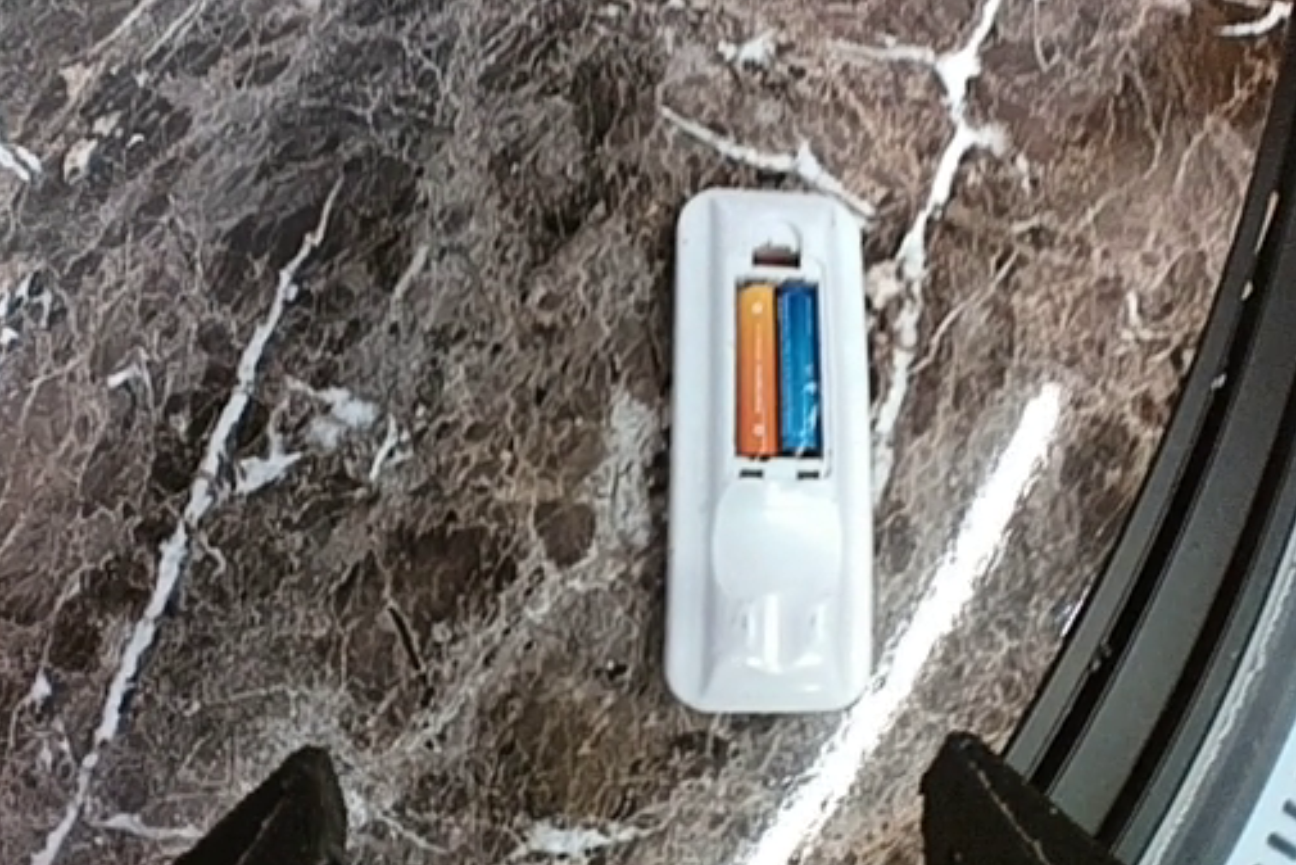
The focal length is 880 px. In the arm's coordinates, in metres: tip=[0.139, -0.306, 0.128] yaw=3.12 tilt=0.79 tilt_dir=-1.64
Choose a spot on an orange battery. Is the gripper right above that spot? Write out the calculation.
Orange battery: at (755, 299)
Spot straight below the gripper: (614, 721)
Offset right in the image ≈ 0.036 m
Offset up in the image ≈ 0.102 m
Image right, in the arm's axes = (cos(yaw), sin(yaw)) = (cos(3.12), sin(3.12)) = (-1.000, 0.022)
Image up, in the arm's axes = (-sin(yaw), cos(yaw)) = (-0.022, -1.000)
Move = offset right * image right + offset up * image up = 0.036 * (-1.000, 0.022) + 0.102 * (-0.022, -1.000) = (-0.038, -0.101) m
Goal = tip + move = (0.139, -0.306) + (-0.038, -0.101) = (0.101, -0.407) m
Length of the move = sqrt((-0.038)^2 + (-0.101)^2) = 0.108 m
Lined up (within 0.02 m)? 0.108 >= 0.02, so no
